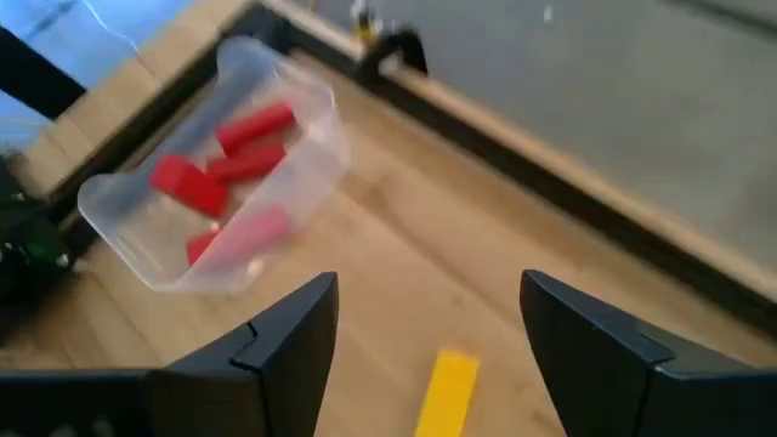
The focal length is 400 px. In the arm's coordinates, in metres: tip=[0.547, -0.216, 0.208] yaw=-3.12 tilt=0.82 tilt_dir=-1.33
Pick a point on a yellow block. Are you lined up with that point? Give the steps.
Yellow block: pixel (452, 384)
Where the gripper would land if lowered vertically: (470, 357)
Gap right in the image ≈ -0.014 m
Gap up in the image ≈ -0.019 m
Image right, in the arm's axes = (cos(yaw), sin(yaw)) = (cos(-3.12), sin(-3.12)) = (-1.000, -0.022)
Image up, in the arm's axes = (-sin(yaw), cos(yaw)) = (0.022, -1.000)
Move = gap right × image right + gap up × image up = -0.014 × (-1.000, -0.022) + (-0.019) × (0.022, -1.000) = (0.014, 0.019) m
Goal = tip + move = (0.547, -0.216) + (0.014, 0.019) = (0.561, -0.197) m
Distance to move = √(0.014² + 0.019²) = 0.024 m
Lined up (within 0.02 m)? 0.024 ≥ 0.02, so no
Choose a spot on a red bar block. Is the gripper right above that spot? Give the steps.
Red bar block: pixel (255, 163)
Where the gripper would land if lowered vertically: (470, 357)
Gap right in the image ≈ -0.189 m
Gap up in the image ≈ 0.176 m
Image right, in the arm's axes = (cos(yaw), sin(yaw)) = (cos(-3.12), sin(-3.12)) = (-1.000, -0.022)
Image up, in the arm's axes = (-sin(yaw), cos(yaw)) = (0.022, -1.000)
Move = gap right × image right + gap up × image up = -0.189 × (-1.000, -0.022) + 0.176 × (0.022, -1.000) = (0.193, -0.172) m
Goal = tip + move = (0.547, -0.216) + (0.193, -0.172) = (0.740, -0.388) m
Distance to move = √(0.193² + (-0.172)²) = 0.259 m
Lined up (within 0.02 m)? 0.259 ≥ 0.02, so no
